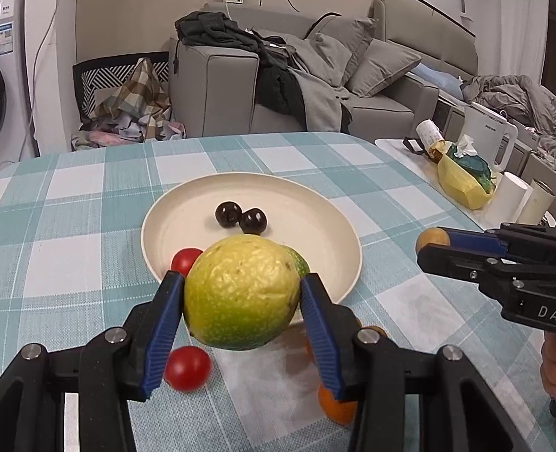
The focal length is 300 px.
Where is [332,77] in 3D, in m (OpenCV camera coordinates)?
(0.260, -0.655, 1.190)

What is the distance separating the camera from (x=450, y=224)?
37.4 centimetres

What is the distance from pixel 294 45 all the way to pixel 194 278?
4.439 ft

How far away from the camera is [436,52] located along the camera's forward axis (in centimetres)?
202.1

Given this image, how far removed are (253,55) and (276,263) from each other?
929 mm

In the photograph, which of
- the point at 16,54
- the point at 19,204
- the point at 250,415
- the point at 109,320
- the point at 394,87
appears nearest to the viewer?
the point at 250,415

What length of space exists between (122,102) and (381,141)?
1.15 m

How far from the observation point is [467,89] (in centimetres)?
179.2

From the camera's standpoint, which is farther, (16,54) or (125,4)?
(125,4)

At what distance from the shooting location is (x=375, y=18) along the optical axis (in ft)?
5.38

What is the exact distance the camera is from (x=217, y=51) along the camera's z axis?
806mm

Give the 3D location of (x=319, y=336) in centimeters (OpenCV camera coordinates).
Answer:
(1.5, 3.7, 9.5)

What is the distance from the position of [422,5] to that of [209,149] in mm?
2489

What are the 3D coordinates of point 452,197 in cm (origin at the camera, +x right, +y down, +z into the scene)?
(42.4, -5.9, 62.1)

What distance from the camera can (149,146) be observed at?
40.2cm

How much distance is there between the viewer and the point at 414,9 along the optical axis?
167.6cm

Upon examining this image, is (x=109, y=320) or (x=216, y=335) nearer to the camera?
(x=216, y=335)

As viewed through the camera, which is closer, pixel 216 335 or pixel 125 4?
pixel 216 335

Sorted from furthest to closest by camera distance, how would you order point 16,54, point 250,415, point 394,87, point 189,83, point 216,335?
point 394,87, point 189,83, point 16,54, point 250,415, point 216,335

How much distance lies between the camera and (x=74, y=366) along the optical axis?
6.4cm

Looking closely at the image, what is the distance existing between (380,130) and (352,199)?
3.640 feet

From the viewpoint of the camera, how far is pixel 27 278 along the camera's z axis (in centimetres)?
18.6

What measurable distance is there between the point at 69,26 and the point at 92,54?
287 mm
